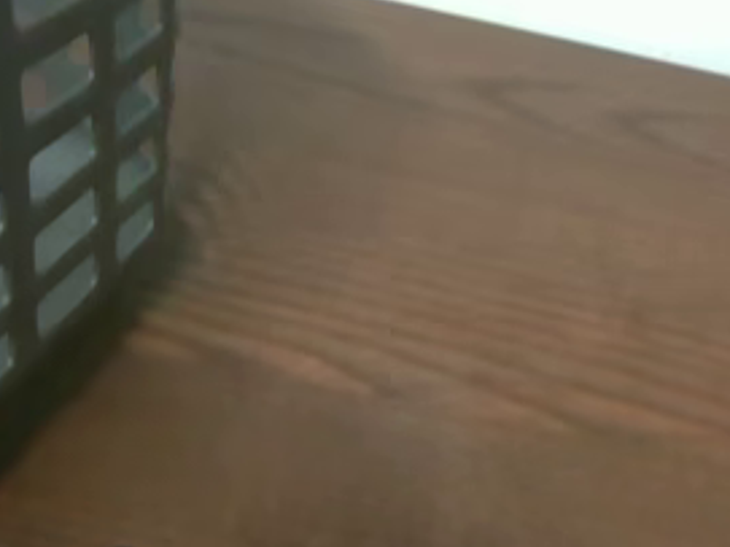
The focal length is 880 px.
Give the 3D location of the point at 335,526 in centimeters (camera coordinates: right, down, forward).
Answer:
(-0.8, 7.6, 27.1)

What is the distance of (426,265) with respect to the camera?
14.72 inches

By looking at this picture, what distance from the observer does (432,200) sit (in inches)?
16.27

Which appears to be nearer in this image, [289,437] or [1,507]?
[1,507]

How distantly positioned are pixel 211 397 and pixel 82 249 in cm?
7.1

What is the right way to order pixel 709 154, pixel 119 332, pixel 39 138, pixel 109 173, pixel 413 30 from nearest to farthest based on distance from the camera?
pixel 39 138 → pixel 109 173 → pixel 119 332 → pixel 709 154 → pixel 413 30

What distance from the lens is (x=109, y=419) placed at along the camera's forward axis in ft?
0.991

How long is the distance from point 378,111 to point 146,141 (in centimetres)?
20.9

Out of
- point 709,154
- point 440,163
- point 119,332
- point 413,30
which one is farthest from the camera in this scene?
point 413,30

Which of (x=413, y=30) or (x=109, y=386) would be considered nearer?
(x=109, y=386)

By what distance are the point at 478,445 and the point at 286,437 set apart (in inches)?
2.48

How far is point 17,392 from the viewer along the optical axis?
28.1cm

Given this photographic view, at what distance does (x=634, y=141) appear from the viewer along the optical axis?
0.475 meters

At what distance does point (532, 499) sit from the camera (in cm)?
28.0

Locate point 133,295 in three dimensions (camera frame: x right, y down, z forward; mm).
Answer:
(-82, 8, 348)

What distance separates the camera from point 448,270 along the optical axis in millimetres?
373

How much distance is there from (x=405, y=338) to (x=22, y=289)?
0.138 meters

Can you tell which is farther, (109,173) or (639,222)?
(639,222)

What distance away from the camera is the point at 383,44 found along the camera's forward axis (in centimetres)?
54.0

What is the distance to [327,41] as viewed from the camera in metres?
0.535

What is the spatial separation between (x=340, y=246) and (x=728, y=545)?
19.7cm

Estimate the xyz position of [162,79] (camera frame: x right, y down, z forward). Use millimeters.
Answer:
(-57, -57, 281)

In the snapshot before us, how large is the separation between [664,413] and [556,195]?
0.479ft
